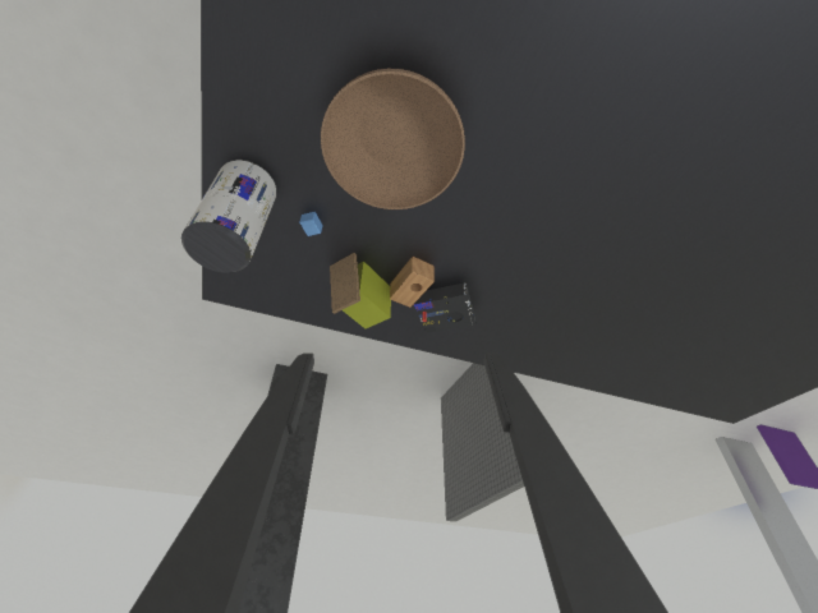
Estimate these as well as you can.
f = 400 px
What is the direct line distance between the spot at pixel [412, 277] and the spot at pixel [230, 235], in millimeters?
243 mm
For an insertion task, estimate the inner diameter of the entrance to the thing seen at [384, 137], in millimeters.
140 mm
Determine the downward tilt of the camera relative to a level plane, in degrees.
41 deg
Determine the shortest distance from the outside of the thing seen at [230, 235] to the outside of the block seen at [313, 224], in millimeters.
37 mm
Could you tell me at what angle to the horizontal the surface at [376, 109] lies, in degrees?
1 deg
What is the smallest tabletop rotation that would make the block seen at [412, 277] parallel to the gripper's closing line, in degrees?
60 deg
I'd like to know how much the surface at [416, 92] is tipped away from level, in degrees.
28 deg
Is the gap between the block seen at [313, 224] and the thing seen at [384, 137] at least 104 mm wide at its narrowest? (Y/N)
N
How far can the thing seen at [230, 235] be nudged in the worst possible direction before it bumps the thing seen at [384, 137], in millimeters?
81 mm
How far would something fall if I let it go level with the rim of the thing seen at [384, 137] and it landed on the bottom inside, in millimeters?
34 mm
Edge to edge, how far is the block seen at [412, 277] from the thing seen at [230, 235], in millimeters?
194 mm
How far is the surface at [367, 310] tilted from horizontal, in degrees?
0 deg
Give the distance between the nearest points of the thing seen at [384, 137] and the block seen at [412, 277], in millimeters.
105 mm
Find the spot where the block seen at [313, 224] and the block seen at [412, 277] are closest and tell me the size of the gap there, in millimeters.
128 mm
